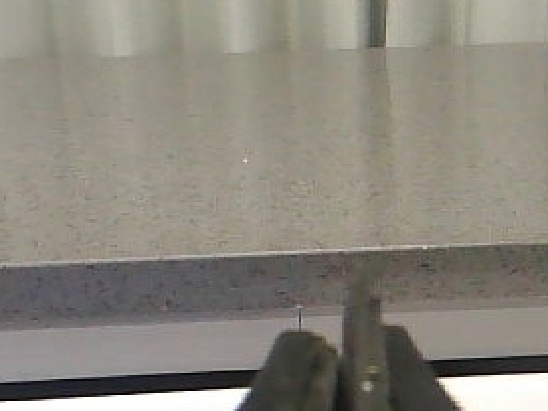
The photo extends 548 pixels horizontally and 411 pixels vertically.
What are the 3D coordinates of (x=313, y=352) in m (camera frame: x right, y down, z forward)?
(0.004, 0.016, 0.105)

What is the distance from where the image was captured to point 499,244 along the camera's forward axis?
0.58 metres

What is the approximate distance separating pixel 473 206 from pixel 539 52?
0.52 metres

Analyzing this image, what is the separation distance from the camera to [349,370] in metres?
0.10

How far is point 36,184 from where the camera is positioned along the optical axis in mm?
724

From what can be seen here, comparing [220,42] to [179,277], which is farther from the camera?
[220,42]

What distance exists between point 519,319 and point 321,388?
53.5 cm

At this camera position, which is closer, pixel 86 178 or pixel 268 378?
pixel 268 378

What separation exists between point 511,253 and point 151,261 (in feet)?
0.71

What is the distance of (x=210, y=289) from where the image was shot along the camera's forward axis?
595 millimetres

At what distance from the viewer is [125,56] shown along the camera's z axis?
44.93 inches

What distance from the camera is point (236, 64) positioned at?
3.593ft

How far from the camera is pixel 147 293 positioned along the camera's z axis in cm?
59.6

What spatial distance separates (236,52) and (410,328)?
24.03 inches

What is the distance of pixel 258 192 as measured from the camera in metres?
0.69

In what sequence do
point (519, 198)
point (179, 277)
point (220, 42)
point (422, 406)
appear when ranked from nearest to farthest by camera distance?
point (422, 406) < point (179, 277) < point (519, 198) < point (220, 42)

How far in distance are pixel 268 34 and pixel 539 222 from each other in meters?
0.62

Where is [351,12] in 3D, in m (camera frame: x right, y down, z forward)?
(0.091, -0.229, 1.146)

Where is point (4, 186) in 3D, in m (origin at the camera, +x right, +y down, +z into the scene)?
(-0.194, -0.014, 0.722)

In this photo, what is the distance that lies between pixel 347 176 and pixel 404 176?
4.2cm

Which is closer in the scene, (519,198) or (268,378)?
(268,378)

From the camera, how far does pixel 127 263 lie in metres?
0.59

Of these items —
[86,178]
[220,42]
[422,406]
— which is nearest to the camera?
[422,406]
